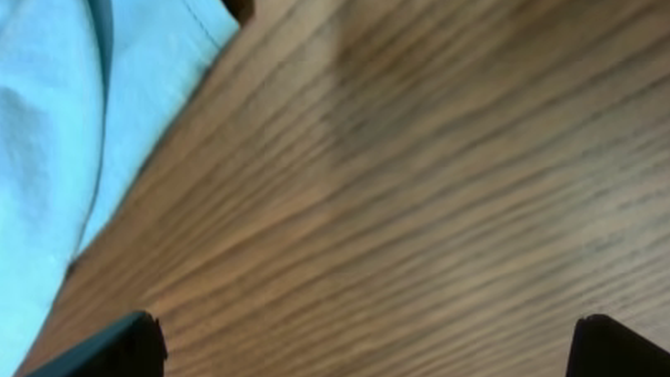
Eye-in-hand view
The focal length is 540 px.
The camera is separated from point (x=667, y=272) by 17.0 cm.
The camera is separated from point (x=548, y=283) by 18.2 cm.
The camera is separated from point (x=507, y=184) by 16.7 cm.
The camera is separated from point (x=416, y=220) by 18.1 cm.
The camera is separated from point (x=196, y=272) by 21.7 cm.
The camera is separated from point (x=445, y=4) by 14.2 cm.
